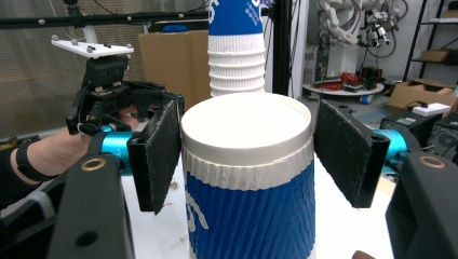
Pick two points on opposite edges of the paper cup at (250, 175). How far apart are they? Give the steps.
Physical span ~ 5.1 cm
Edge pixels: (185, 177), (313, 174)
Span in pixels = sqrt((313 - 185)**2 + (177 - 174)**2) = 128 px
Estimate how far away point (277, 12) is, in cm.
134.1
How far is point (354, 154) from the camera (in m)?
0.077
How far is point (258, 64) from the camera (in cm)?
30.8
